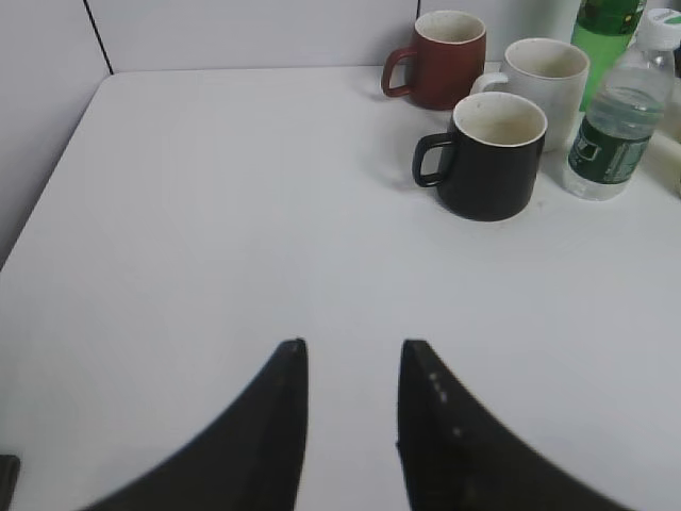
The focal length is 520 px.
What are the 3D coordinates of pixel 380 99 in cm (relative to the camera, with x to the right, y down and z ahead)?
(4.8, -16.7, 63.5)

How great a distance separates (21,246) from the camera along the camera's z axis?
0.470 m

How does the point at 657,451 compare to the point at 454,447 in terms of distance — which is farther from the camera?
the point at 657,451

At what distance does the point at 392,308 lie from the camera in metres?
0.423

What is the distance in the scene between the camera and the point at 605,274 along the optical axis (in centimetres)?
44.7

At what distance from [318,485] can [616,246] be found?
1.076 feet

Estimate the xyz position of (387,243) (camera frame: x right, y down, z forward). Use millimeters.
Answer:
(43, 5, 472)

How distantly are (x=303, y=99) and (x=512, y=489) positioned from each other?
608mm

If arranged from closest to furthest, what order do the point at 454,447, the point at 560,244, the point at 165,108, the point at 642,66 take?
the point at 454,447 < the point at 642,66 < the point at 560,244 < the point at 165,108

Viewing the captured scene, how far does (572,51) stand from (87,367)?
0.534m

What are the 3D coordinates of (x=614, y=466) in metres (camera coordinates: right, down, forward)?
(0.175, 0.146, 0.338)

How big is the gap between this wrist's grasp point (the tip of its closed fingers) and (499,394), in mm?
285

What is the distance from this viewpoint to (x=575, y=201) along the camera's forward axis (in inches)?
20.02

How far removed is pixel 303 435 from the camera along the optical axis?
109 millimetres

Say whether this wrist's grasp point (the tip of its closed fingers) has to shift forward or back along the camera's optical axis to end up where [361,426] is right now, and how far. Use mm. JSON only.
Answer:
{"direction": "forward", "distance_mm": 236}

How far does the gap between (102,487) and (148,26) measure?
1.734 feet

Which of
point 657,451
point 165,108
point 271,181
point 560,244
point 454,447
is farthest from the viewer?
point 165,108

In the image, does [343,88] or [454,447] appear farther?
[343,88]

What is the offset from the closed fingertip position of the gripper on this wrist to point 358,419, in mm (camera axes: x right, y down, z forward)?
(9, 89, 240)

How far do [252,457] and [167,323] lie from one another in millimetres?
366

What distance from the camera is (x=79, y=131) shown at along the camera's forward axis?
593mm

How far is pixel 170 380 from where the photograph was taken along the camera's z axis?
1.246 feet

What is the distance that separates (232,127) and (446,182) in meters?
0.259

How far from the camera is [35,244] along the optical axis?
473mm

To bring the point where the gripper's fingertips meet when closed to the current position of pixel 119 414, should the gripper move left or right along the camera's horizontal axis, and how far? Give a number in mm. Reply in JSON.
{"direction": "left", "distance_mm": 154}

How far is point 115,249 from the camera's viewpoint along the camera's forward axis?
1.538 feet

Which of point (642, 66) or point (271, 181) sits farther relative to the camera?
point (271, 181)
